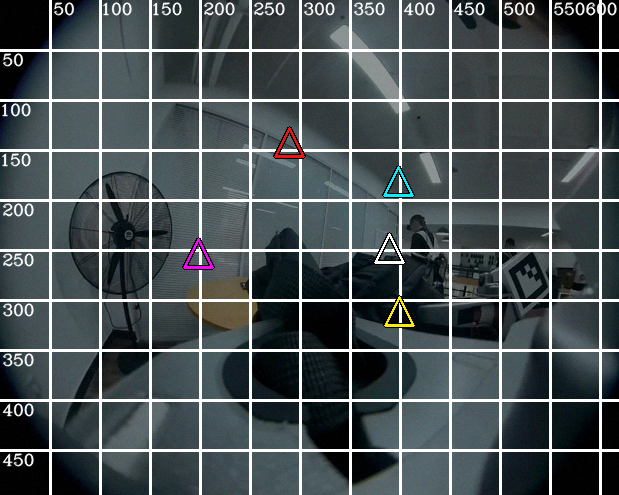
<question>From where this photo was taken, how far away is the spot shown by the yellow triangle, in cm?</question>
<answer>19 cm.</answer>
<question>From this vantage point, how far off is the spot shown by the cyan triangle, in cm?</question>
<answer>336 cm.</answer>
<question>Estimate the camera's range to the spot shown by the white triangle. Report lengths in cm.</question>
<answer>369 cm.</answer>
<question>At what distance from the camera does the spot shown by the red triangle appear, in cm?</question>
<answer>164 cm.</answer>
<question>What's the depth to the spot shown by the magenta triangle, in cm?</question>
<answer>117 cm.</answer>
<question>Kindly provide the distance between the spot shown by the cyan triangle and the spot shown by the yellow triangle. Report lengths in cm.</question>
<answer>424 cm.</answer>
